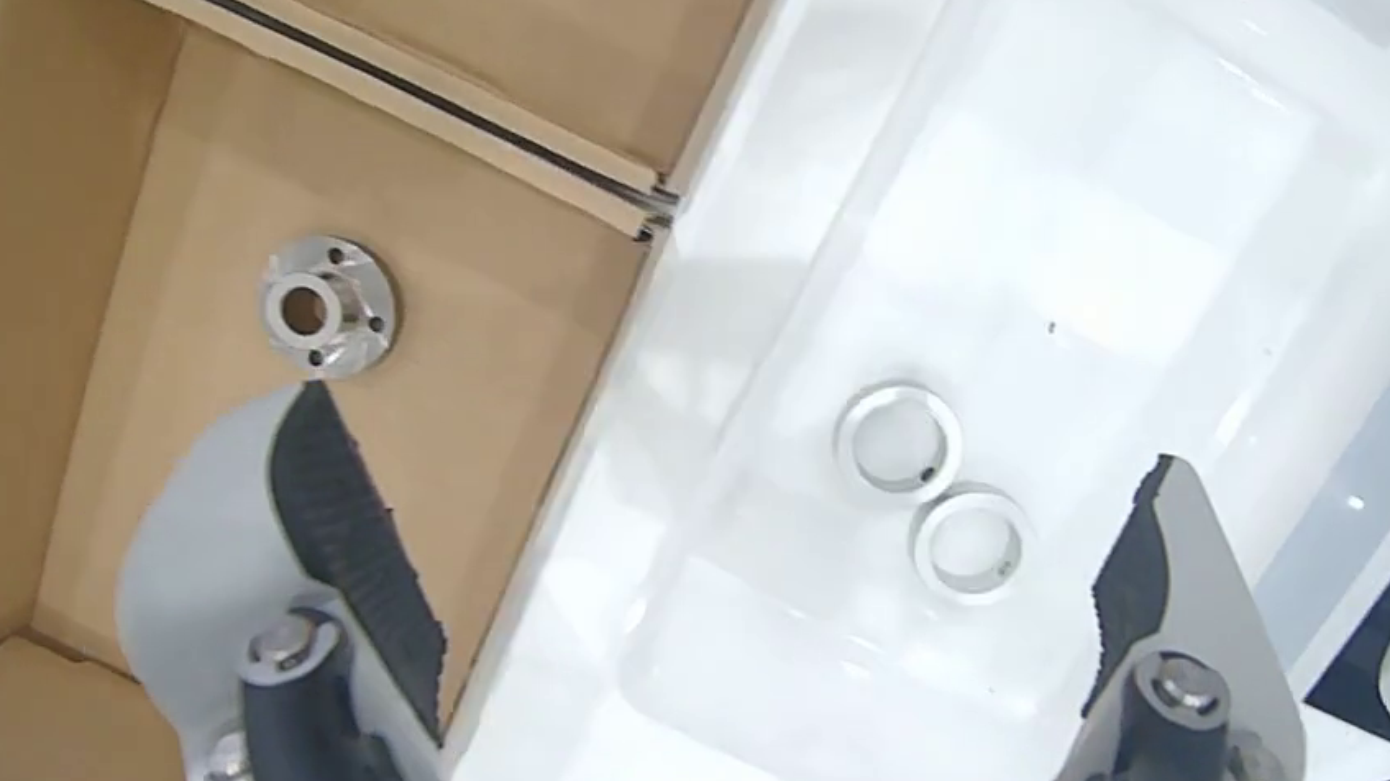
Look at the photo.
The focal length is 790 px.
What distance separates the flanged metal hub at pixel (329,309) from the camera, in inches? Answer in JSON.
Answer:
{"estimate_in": 11.5}
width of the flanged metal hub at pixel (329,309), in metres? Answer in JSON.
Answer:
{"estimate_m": 0.049}
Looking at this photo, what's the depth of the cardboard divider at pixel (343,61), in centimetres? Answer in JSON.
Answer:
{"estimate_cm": 23.4}
